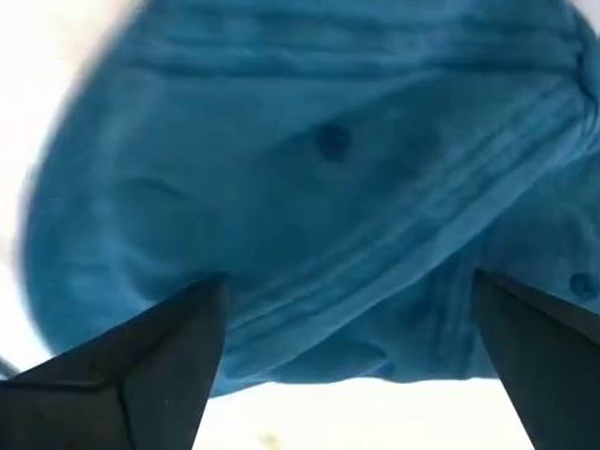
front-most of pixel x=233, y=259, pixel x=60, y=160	Pixel x=233, y=259
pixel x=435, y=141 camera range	10.7 centimeters
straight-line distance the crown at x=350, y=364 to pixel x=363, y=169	6.2 centimeters
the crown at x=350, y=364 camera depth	12.9 centimeters
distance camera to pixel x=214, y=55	11.7 centimeters
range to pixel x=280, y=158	12.0 centimeters
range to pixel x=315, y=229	11.9 centimeters
